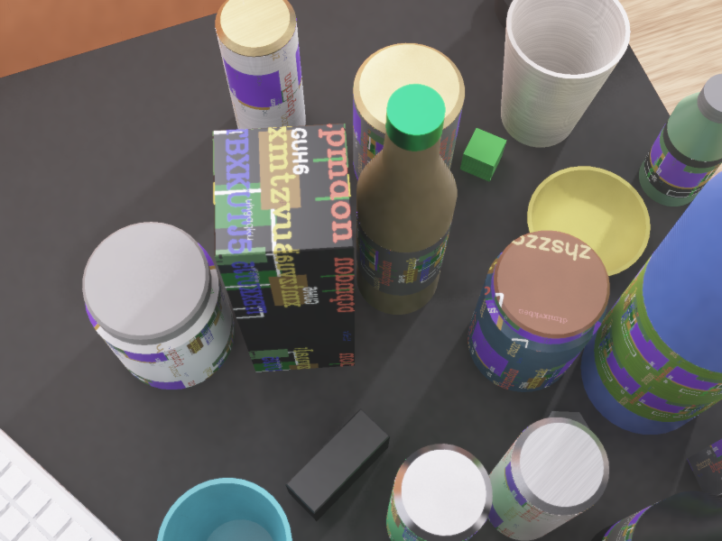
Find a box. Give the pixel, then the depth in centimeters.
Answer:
[287,242], 47.1 centimeters

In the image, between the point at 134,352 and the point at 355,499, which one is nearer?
the point at 134,352

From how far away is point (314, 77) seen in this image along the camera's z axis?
29.74 inches

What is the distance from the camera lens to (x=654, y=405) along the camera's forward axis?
586 millimetres

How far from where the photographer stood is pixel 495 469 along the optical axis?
1.911 feet

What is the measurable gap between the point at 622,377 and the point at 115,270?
0.318 metres

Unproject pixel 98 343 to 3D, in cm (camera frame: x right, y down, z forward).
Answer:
(-18.6, 5.2, 67.2)

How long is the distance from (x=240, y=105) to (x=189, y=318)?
0.185m

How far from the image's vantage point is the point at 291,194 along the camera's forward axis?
48.1cm

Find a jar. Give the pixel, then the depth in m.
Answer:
(537,310), 0.556 m

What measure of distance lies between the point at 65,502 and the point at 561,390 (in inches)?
13.48

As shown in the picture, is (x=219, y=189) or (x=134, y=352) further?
(x=134, y=352)

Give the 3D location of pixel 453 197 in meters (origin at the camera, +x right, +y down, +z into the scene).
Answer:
(0.054, -0.043, 0.557)

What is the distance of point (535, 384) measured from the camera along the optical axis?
2.089 ft

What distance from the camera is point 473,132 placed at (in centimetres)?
73.8

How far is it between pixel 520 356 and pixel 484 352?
4.4 cm

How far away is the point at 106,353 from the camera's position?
67.0 cm

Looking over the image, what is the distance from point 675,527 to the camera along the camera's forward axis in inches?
18.51

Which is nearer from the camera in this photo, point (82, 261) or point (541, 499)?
point (541, 499)
